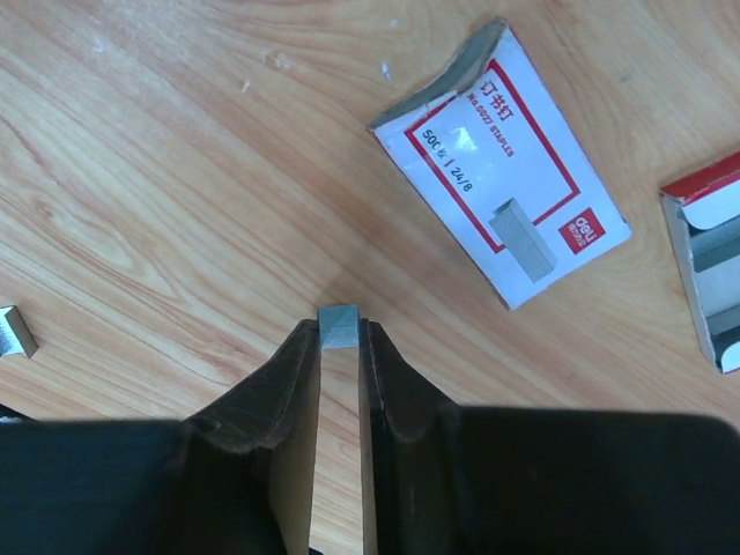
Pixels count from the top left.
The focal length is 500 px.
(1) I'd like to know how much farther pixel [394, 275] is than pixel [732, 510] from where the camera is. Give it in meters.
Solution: about 0.120m
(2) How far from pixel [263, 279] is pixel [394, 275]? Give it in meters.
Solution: about 0.040m
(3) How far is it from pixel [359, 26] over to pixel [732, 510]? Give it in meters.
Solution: about 0.119m
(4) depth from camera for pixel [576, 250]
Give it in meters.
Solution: about 0.141m
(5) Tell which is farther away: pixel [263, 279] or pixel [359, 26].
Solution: pixel [263, 279]
